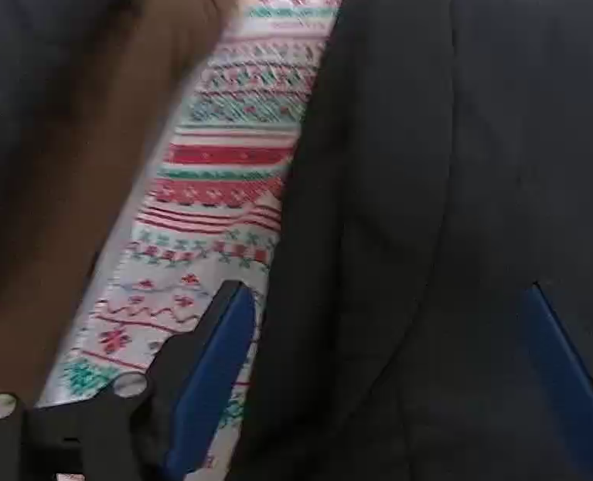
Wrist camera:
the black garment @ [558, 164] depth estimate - 177 mm
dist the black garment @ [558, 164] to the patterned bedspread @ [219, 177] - 171 mm
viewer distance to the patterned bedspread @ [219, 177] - 255 mm
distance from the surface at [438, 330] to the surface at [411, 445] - 43 mm
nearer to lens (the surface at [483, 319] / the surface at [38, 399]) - The surface at [483, 319]
